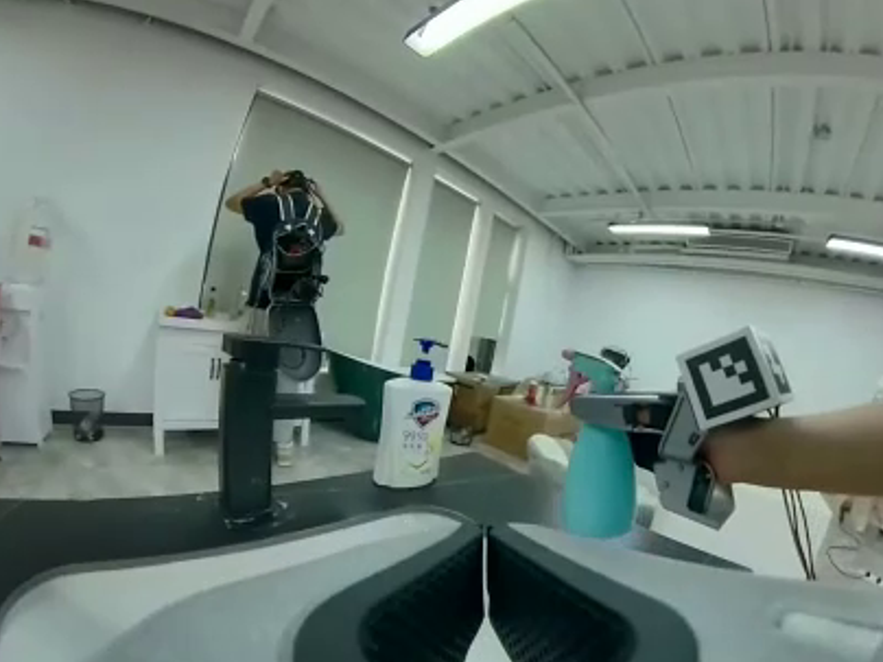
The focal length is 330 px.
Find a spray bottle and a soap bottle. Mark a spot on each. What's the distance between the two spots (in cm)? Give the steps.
Spray bottle: pixel (597, 470), depth ≈ 32.2 cm
Soap bottle: pixel (411, 431), depth ≈ 40.9 cm
Difference in the image plane ≈ 21.0 cm
Depth difference = 40.9 - 32.2 = 8.7 cm
Total distance = sqrt(difference in the image plane^2 + depth difference^2) = sqrt(21.0^2 + 8.7^2) = 22.7 cm
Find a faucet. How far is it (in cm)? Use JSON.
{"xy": [248, 435], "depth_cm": 26.5}
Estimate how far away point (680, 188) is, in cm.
296.5
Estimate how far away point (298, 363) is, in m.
1.74
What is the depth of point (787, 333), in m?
3.17
